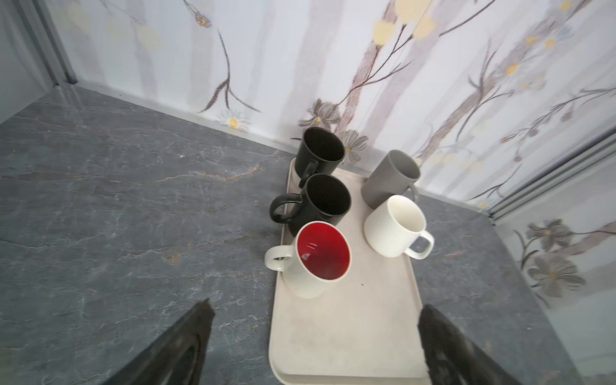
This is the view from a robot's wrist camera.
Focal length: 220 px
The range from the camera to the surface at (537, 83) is 46.1 cm.
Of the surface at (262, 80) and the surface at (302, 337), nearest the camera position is the surface at (302, 337).
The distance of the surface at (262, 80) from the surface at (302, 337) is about 43.7 cm.
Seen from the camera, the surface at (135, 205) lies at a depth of 31.6 cm.
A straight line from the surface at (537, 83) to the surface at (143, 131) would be 80.5 cm long.
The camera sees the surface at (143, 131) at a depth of 39.4 cm.
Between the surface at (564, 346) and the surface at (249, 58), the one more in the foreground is the surface at (249, 58).
